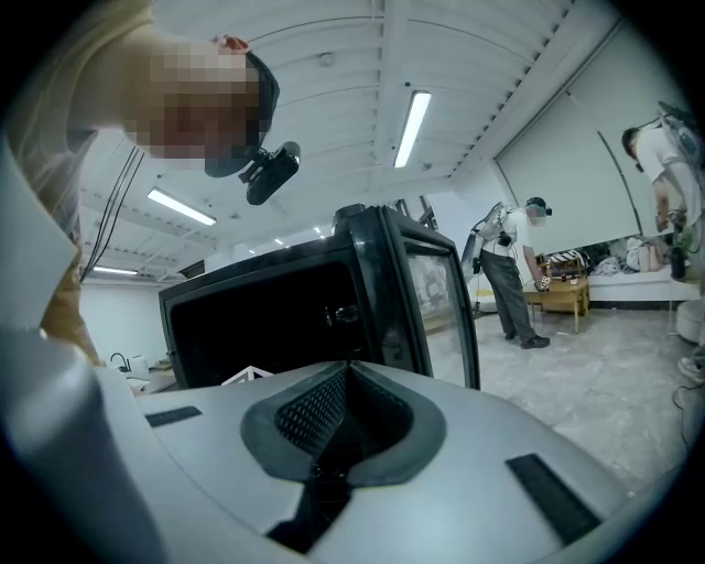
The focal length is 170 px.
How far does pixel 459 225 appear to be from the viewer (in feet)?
11.214

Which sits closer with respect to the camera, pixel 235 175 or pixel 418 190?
pixel 235 175

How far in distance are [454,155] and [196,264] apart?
6.534 metres

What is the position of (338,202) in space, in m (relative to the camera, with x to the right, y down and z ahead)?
(-0.279, -1.613, 3.291)

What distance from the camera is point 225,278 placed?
0.664 feet

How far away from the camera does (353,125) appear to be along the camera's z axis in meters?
1.605

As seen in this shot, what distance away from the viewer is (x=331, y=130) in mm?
1624

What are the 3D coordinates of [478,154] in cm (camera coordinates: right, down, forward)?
(223.8, -220.9, 211.4)

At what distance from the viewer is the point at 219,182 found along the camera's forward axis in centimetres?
180.1

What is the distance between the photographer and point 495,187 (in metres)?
2.149

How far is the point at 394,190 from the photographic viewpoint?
3.206 metres

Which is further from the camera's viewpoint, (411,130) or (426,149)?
(426,149)

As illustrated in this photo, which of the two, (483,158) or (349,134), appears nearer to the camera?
(349,134)

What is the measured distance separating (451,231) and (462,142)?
2.204 meters

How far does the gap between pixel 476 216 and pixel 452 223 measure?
0.820 meters

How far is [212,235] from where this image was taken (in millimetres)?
3020

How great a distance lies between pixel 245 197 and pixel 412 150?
284.3 centimetres

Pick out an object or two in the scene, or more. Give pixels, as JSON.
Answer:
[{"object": "small wooden table", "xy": [567, 292]}]
